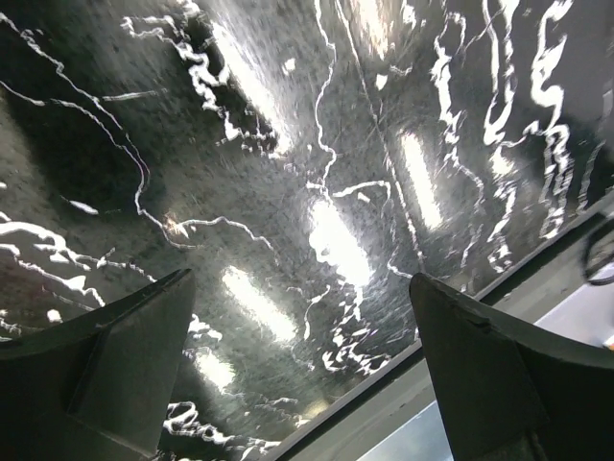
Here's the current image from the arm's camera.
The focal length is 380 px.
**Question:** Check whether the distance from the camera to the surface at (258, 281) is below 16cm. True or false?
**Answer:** false

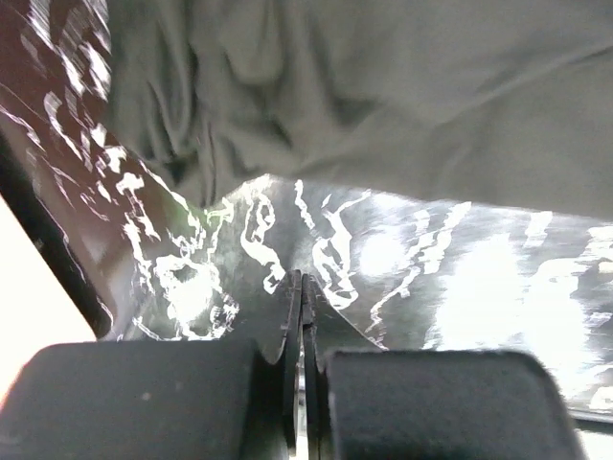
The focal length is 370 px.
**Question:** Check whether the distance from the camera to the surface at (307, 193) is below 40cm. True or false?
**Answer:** true

